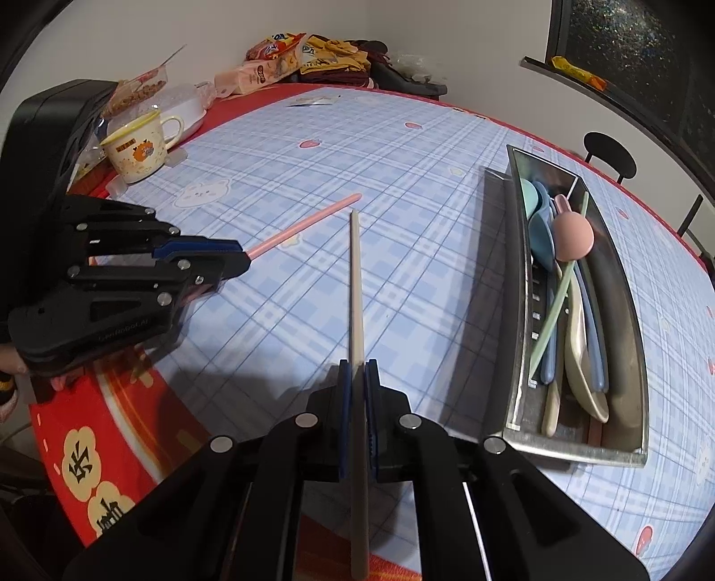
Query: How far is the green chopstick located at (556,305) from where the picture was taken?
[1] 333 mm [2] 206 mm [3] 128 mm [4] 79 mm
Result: [3] 128 mm
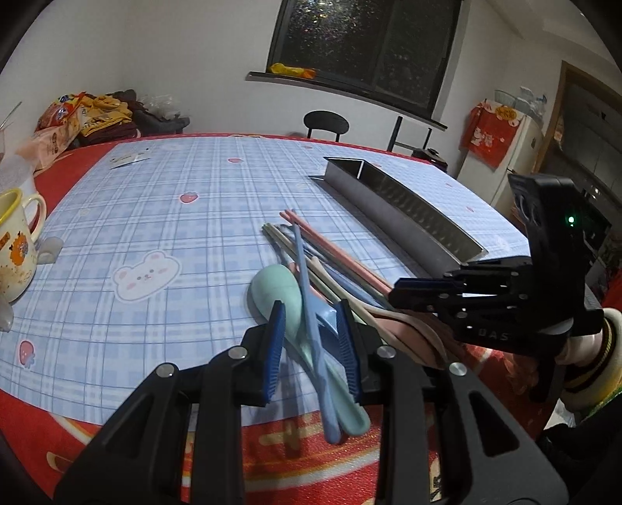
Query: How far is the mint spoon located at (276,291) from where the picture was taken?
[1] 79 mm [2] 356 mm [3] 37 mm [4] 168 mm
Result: [4] 168 mm
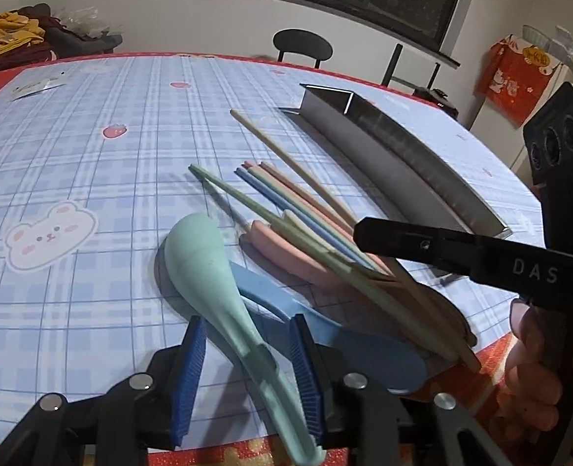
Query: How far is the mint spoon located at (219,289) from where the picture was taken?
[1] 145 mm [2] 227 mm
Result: [1] 145 mm
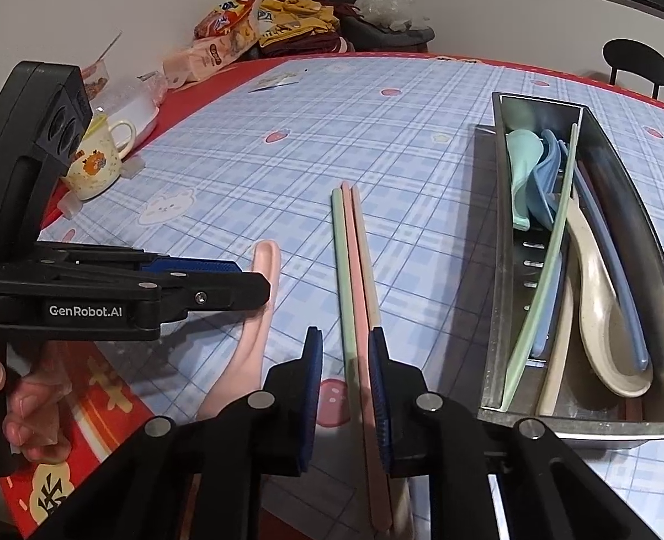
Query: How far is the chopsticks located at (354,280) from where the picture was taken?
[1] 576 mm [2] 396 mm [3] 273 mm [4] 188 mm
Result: [4] 188 mm
